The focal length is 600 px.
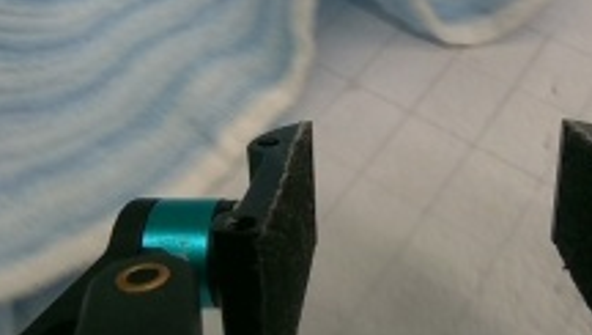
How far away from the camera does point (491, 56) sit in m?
0.168

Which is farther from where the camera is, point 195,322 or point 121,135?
point 121,135

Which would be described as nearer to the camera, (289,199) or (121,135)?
(289,199)

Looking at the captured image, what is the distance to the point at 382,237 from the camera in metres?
0.140

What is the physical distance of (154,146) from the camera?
162 mm

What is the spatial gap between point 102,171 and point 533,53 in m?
0.123

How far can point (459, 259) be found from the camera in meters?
0.135

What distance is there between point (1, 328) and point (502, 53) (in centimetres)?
14.5

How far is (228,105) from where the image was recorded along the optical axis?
167mm

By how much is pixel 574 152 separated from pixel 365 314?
0.060 metres

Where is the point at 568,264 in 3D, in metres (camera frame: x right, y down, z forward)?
(0.045, 0.016, 0.095)

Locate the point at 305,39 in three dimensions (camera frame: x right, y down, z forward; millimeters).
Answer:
(3, -37, 172)

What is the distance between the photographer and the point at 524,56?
166mm

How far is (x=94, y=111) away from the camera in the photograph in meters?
0.171

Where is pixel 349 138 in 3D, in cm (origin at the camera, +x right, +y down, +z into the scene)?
(1.4, -0.8, 15.7)

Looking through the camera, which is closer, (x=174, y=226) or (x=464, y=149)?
(x=174, y=226)

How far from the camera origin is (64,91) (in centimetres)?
17.6

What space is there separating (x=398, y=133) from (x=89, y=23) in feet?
0.338

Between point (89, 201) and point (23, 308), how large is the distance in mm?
28

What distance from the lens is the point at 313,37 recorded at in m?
0.178

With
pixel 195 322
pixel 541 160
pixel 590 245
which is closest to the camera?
pixel 195 322

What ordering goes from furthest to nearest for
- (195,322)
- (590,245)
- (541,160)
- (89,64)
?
1. (89,64)
2. (541,160)
3. (590,245)
4. (195,322)

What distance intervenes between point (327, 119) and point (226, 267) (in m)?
0.092
